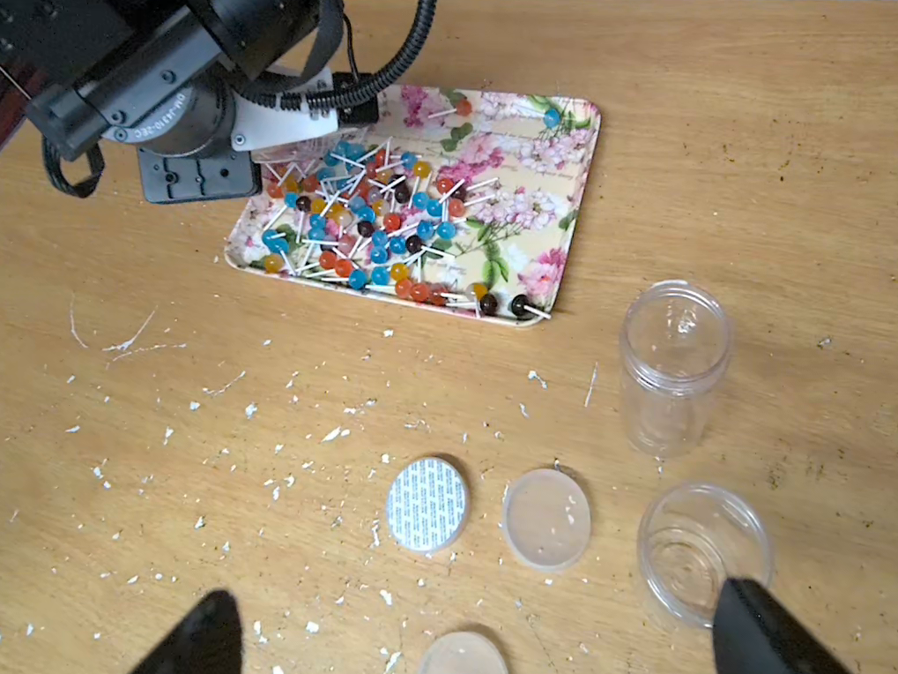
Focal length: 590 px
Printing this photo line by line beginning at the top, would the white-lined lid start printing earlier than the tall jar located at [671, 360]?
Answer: no
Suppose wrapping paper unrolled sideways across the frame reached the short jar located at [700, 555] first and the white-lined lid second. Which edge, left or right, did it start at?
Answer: right
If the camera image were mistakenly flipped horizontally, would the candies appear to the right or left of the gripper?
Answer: right
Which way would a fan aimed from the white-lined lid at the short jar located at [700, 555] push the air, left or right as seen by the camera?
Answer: right
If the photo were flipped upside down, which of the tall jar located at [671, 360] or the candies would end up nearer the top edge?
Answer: the tall jar
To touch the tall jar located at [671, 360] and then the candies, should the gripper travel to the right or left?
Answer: left
